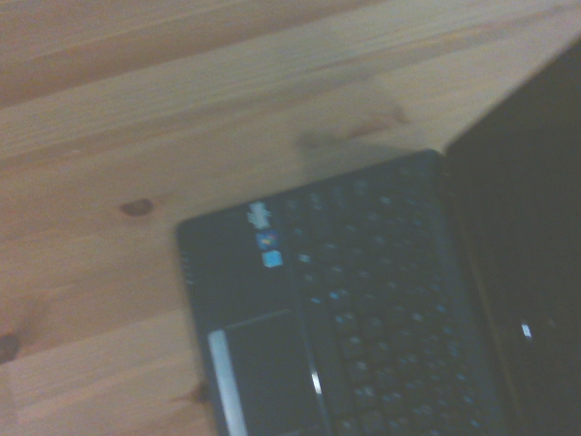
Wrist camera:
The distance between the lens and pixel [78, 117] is 479 millimetres.
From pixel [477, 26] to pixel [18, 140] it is 384 millimetres.
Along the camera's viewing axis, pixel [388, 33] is 490 millimetres out.
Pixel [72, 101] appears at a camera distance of 482 millimetres.
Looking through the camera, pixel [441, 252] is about 446 millimetres away.
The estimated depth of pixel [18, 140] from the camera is 477 millimetres.
